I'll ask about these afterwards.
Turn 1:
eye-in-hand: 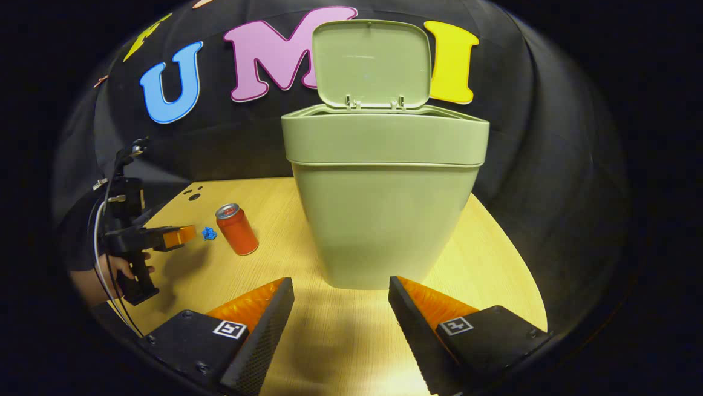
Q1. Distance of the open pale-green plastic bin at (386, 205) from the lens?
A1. 169 mm

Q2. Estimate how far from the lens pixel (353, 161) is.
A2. 144 mm

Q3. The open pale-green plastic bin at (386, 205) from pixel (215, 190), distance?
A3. 686 mm

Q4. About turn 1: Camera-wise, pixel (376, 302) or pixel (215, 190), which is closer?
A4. pixel (376, 302)

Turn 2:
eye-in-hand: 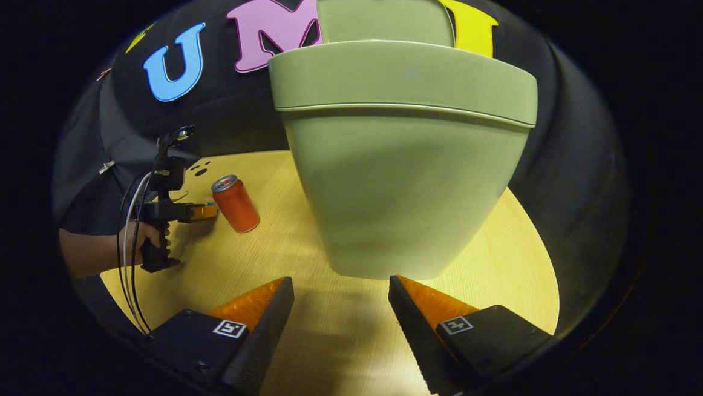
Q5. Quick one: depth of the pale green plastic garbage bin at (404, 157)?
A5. 109 mm

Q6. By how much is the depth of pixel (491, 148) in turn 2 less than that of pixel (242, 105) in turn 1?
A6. 315 mm

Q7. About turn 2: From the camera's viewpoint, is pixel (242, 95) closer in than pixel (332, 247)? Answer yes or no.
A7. no

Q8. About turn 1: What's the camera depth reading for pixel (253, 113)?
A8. 430 mm

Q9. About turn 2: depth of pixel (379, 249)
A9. 185 mm

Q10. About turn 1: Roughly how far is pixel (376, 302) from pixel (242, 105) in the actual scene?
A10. 589 mm

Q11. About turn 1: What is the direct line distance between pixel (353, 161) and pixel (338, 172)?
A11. 16 mm

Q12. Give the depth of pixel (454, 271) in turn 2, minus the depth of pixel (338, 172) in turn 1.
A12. 76 mm

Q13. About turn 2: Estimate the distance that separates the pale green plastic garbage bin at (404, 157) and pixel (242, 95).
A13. 514 mm

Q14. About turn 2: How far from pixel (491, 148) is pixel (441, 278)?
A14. 209 mm

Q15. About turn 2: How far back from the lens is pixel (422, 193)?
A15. 126 mm

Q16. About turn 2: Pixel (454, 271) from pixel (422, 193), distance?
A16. 185 mm

